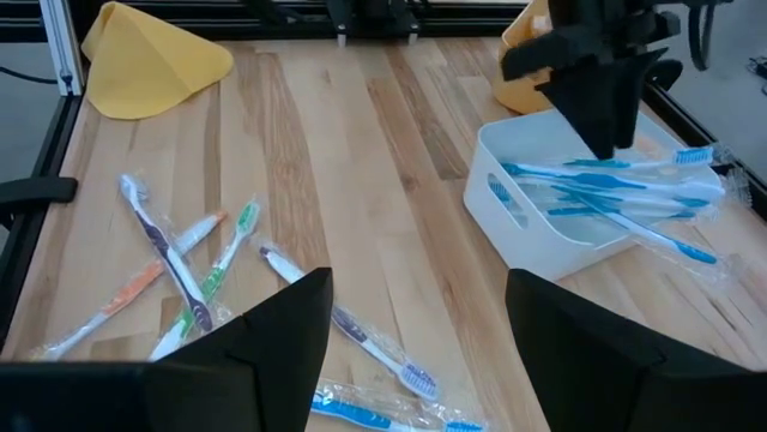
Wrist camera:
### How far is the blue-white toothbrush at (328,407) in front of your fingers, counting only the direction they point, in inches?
4.2

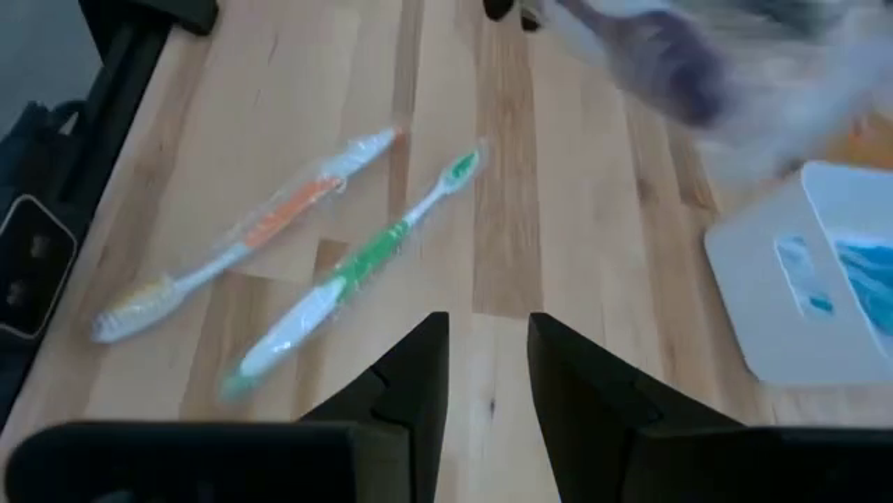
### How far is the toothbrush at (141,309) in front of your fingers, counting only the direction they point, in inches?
3.1

